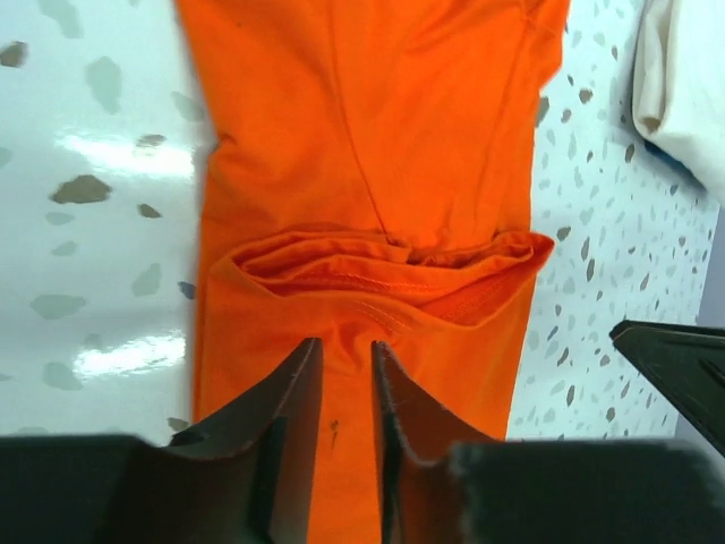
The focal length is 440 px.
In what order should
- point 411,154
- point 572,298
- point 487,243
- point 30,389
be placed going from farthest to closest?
point 572,298, point 487,243, point 411,154, point 30,389

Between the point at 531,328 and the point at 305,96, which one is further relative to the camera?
the point at 531,328

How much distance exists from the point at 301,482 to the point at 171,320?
0.365 feet

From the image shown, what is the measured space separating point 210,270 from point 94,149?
63 millimetres

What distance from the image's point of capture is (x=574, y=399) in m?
0.42

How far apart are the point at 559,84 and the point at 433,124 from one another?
5.53 inches

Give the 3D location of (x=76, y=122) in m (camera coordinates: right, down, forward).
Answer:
(-0.108, -0.056, 0.161)

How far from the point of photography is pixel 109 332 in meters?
0.18

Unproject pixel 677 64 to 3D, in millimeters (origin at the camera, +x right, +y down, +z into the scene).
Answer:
(240, -165, 340)

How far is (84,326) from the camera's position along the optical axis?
174 millimetres

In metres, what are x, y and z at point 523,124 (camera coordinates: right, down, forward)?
(0.100, -0.099, 0.286)

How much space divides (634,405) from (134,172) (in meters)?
0.55

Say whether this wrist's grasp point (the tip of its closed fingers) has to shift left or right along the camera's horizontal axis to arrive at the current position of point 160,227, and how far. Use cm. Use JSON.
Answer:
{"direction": "left", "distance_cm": 7.9}

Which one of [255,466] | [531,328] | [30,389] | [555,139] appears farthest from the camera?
[531,328]

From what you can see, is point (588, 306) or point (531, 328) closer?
point (531, 328)

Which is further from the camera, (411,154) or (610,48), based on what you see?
(610,48)

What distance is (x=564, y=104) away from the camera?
0.33 metres

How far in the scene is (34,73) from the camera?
0.498 ft

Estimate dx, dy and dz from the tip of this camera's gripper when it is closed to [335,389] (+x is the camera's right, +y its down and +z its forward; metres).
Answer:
(-0.009, 0.034, 0.081)

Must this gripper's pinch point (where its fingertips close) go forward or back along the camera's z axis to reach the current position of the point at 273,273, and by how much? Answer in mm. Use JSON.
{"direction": "forward", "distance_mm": 49}

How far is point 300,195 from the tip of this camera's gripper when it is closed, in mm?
84

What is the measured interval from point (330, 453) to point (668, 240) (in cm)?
44.6

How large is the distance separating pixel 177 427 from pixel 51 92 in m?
0.14

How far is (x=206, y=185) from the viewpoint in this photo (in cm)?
18.9

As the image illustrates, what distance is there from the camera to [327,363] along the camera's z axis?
0.731ft

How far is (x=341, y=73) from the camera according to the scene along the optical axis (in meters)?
0.20

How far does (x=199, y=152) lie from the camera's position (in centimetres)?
18.7
